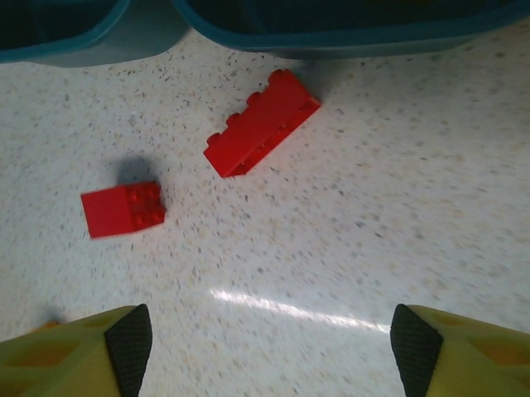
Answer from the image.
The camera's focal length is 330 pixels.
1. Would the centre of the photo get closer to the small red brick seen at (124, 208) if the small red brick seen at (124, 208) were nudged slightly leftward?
No
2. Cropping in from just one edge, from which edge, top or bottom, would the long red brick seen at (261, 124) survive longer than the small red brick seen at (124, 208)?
Bottom
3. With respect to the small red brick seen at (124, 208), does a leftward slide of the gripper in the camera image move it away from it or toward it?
Toward it
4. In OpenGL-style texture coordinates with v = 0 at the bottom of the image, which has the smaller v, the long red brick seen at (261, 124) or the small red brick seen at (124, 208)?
The small red brick
